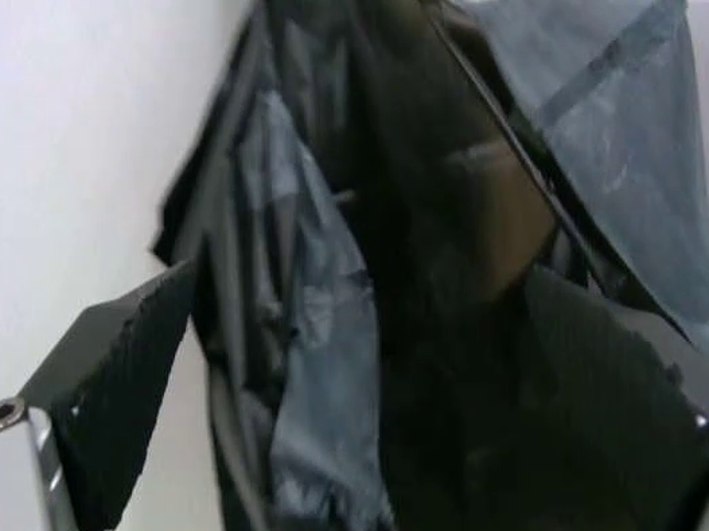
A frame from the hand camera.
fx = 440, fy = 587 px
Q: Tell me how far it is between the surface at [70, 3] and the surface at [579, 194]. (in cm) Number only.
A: 27.3
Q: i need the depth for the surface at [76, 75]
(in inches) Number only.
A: 9.6
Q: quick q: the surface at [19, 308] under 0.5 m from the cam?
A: yes
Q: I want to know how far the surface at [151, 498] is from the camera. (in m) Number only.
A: 0.360
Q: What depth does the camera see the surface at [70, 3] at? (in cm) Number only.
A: 23.4
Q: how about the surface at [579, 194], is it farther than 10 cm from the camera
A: yes
